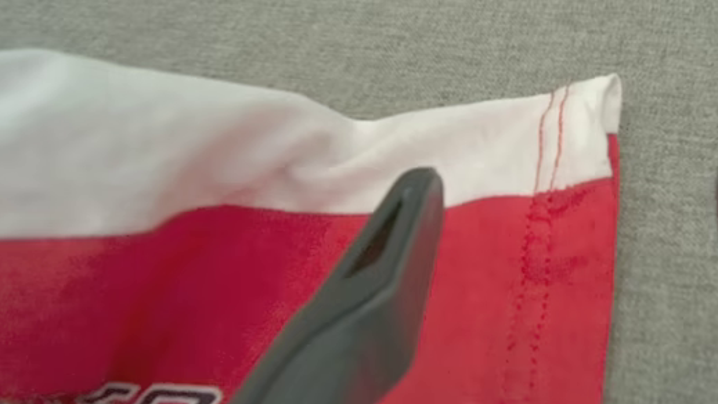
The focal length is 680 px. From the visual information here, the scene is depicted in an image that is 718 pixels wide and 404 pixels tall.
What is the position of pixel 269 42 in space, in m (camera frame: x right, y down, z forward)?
(-0.025, -0.046, 0.206)

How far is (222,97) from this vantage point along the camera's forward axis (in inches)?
5.32

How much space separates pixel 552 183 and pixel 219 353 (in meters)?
0.071

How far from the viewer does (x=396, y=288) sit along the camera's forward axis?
90 millimetres

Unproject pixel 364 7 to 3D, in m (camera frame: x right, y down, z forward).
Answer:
(0.002, -0.057, 0.204)

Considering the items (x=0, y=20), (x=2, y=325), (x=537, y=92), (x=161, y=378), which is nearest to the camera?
(x=2, y=325)

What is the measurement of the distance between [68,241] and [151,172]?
0.052 feet

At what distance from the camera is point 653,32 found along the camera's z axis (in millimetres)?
164

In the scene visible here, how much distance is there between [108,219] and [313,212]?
0.136 feet

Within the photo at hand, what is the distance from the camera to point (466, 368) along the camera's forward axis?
0.424 ft

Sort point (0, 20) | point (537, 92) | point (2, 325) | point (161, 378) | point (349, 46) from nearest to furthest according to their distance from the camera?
1. point (2, 325)
2. point (161, 378)
3. point (537, 92)
4. point (349, 46)
5. point (0, 20)

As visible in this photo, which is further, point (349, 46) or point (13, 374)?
point (349, 46)

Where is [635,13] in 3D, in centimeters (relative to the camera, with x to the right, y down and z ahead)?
(7.3, -5.0, 17.0)

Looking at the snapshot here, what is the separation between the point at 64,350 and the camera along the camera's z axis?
11.8 centimetres

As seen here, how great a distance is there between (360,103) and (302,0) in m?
0.052

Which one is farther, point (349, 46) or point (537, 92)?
point (349, 46)

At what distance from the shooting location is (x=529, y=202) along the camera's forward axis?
14.0 cm

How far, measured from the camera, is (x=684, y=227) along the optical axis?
0.131 meters

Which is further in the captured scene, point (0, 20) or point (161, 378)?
point (0, 20)

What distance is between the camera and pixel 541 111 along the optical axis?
0.148 metres

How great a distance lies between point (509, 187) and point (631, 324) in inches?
1.49

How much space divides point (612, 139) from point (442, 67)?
0.178 feet

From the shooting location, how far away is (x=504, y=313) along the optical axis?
0.131 m
